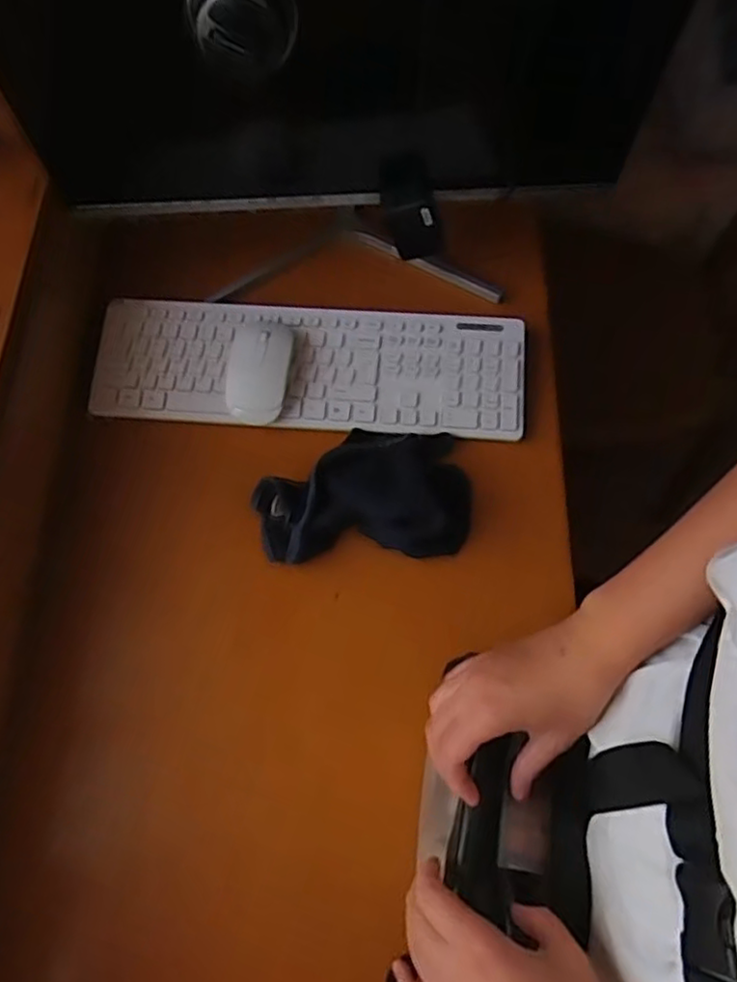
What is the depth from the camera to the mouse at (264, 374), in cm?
65.3
